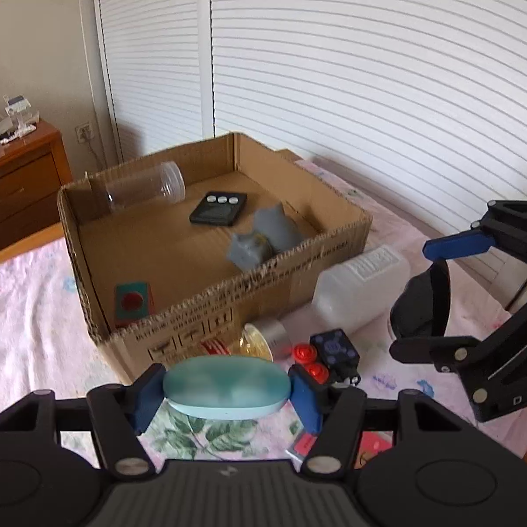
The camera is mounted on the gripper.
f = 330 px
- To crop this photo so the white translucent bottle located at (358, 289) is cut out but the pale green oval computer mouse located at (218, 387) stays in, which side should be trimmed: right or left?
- Right.
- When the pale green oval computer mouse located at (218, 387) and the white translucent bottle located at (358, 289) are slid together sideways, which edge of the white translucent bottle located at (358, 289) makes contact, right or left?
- Left.
